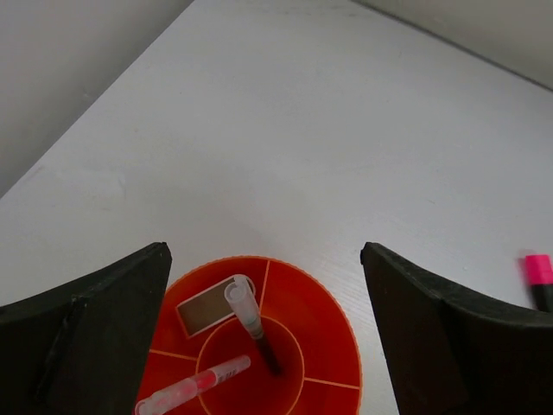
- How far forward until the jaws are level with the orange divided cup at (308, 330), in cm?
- It's 1.7 cm.
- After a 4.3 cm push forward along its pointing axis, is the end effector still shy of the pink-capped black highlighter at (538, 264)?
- Yep
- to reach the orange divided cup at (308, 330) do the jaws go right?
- Yep
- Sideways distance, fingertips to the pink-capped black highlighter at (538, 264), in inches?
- 11.2 in right, more or less.
